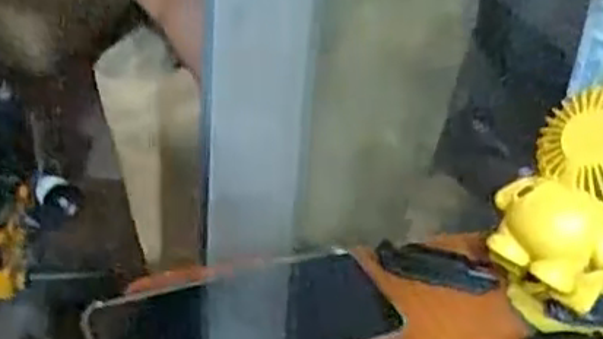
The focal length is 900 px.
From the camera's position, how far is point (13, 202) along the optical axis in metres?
1.226

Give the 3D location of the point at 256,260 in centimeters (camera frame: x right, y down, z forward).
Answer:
(-2.7, 5.4, 53.3)

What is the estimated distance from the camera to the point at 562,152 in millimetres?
458

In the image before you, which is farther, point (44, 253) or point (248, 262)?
point (44, 253)

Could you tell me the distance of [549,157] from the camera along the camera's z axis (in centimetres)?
46.7

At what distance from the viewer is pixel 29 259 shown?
4.125ft

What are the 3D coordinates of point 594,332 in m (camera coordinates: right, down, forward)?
(0.166, 0.092, 0.508)

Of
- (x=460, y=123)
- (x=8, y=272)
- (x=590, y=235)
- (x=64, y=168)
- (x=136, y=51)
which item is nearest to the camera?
(x=590, y=235)

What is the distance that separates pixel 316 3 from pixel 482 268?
0.207 meters

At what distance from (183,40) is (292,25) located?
10.8 centimetres

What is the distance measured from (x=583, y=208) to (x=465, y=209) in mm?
368

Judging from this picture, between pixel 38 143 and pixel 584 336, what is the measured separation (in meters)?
1.086

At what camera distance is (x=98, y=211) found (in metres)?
1.316

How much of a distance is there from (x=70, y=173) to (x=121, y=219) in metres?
0.135

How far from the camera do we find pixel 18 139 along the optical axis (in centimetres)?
141.9

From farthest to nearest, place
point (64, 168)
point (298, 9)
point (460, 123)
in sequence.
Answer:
point (64, 168) > point (460, 123) > point (298, 9)

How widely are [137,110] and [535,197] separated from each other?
0.351m

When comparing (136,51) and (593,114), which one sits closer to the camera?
(593,114)

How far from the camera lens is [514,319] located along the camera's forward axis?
53.5 centimetres

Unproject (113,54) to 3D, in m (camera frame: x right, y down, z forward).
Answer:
(-0.145, -0.088, 0.687)

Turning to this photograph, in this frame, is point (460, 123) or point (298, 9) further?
point (460, 123)

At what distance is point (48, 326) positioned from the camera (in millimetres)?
1318

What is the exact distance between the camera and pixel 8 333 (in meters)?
1.335
